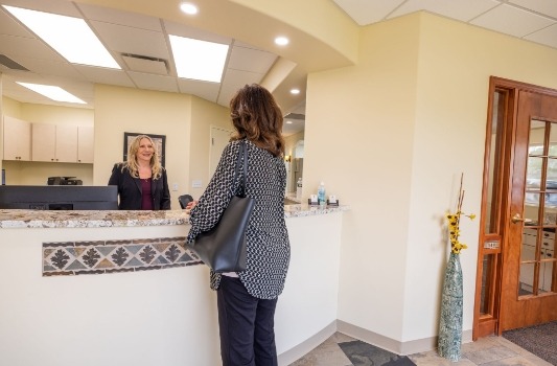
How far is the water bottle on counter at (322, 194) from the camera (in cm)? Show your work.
Edges: (321, 182), (323, 206)
True span ≈ 19.2 cm
Apparent span = √((323 − 321)² + (206 − 182)²) = 24 px
Focal length ≈ 290 px
Depth = focal length × true span / apparent span = 290 × 19.2 / 24 = 232.0 cm
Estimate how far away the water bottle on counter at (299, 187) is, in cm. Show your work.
Edges: (300, 177), (298, 200)
True span ≈ 25.3 cm
Apparent span = √((300 − 298)² + (200 − 177)²) = 23 px
Depth = focal length × true span / apparent span = 290 × 25.3 / 23 = 319.0 cm
